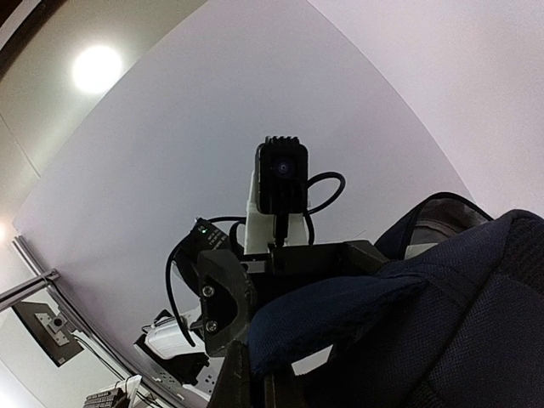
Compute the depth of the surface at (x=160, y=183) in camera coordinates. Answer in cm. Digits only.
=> 65.6
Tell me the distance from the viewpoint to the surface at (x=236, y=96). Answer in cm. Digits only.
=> 65.2
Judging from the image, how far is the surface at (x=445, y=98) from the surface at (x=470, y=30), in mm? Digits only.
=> 208
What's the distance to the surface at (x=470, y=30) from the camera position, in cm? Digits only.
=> 34.9
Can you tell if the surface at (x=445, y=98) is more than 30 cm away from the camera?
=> Yes.
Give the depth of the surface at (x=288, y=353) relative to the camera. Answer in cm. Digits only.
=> 7.2
